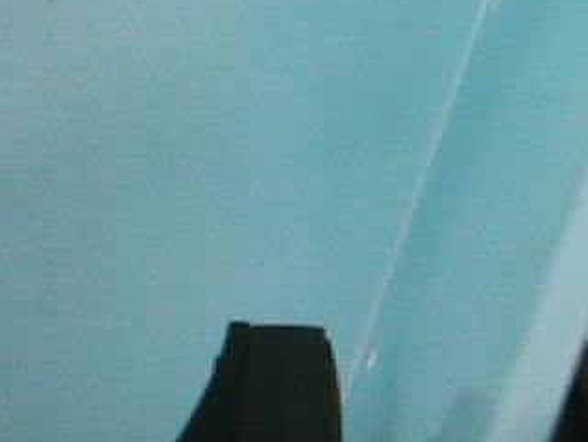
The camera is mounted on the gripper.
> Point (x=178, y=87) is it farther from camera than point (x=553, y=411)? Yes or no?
Yes.
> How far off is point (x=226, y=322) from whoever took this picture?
Approximately 195 millimeters.
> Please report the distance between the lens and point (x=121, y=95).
Approximately 193 millimeters.
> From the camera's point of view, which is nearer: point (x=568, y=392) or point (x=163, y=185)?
Point (x=568, y=392).
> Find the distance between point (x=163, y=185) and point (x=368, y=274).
Approximately 46 millimeters.
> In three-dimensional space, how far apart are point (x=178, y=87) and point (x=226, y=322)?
Approximately 50 millimeters.
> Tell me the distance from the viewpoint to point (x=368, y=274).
Approximately 195 millimeters.
